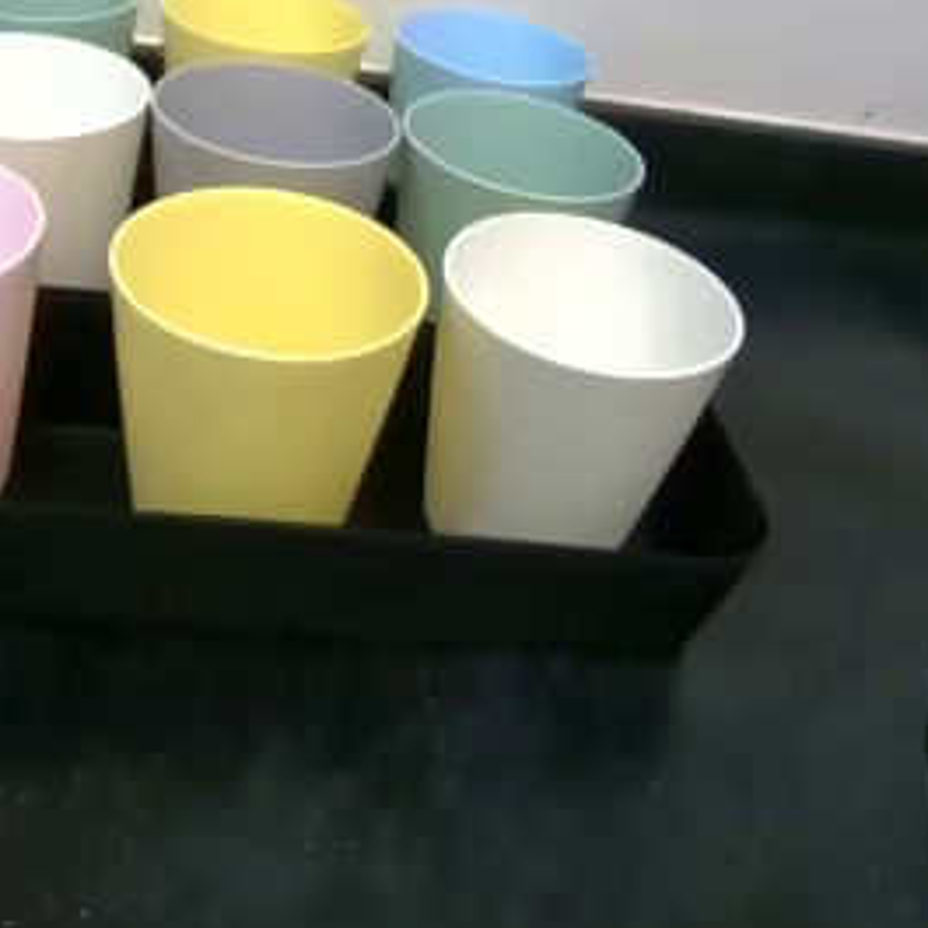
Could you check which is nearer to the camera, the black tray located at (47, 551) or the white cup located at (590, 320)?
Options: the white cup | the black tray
the black tray
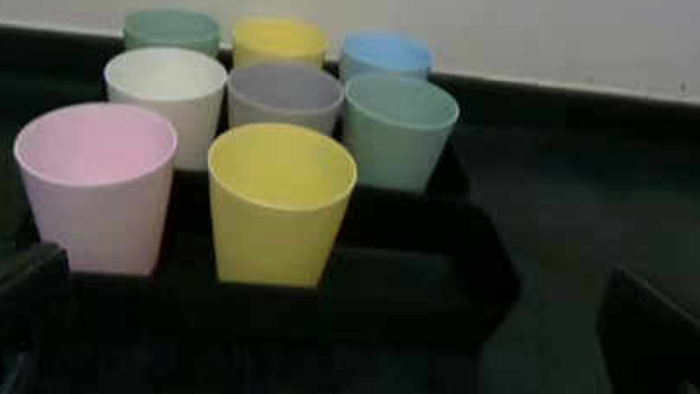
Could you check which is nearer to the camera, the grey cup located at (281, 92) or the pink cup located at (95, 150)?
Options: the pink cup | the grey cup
the pink cup
